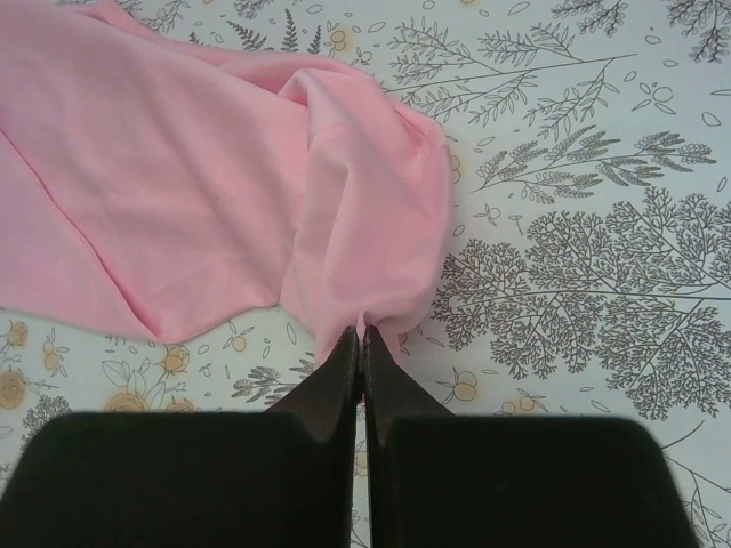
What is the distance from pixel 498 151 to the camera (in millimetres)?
236

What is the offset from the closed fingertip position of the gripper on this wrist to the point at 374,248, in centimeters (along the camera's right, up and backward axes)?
(0.5, 3.2, -3.3)

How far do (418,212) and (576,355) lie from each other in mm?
103

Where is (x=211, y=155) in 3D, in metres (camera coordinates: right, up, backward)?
(-0.090, 0.072, -0.261)

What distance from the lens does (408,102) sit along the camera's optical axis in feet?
0.830

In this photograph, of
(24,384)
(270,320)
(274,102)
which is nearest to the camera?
(274,102)

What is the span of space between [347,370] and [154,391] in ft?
0.745

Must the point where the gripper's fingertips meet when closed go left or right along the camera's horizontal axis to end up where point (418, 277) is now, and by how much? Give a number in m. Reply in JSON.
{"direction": "right", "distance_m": 0.023}

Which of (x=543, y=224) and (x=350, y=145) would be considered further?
(x=543, y=224)

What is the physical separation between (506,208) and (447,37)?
0.345 feet

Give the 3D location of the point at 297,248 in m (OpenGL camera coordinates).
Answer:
(-0.035, 0.016, -0.228)

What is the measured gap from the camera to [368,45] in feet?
0.868

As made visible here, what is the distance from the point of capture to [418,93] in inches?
9.92

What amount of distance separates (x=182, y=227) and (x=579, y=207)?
8.98 inches

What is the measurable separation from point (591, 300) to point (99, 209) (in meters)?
0.310

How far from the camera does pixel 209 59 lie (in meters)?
0.272

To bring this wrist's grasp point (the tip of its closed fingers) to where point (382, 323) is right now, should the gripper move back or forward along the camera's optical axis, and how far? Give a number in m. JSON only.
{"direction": "forward", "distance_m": 0.019}

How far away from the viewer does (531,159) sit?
23.0cm

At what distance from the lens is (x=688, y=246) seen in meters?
0.206

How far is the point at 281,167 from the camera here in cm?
23.6

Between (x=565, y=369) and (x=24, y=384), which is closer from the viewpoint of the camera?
(x=565, y=369)

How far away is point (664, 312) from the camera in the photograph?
0.206 metres

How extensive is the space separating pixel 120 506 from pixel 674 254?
0.240 metres

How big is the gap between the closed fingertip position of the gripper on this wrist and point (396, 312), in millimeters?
25

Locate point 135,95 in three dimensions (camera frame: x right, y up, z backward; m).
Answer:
(-0.148, 0.118, -0.285)

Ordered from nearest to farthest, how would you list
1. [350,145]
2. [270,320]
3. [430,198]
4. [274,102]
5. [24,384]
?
[350,145]
[430,198]
[274,102]
[270,320]
[24,384]

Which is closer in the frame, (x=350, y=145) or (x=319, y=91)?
(x=350, y=145)
